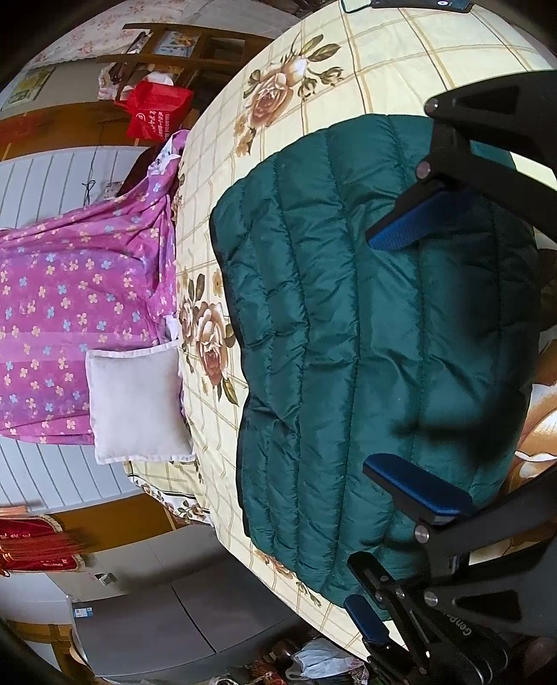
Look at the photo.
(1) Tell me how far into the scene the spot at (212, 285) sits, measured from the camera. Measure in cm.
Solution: 49.9 cm
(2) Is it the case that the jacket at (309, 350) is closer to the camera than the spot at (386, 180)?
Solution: no
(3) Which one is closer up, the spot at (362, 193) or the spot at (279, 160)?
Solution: the spot at (362, 193)
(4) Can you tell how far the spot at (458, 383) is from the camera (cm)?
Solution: 11.7 cm
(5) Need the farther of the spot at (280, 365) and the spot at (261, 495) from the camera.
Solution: the spot at (261, 495)
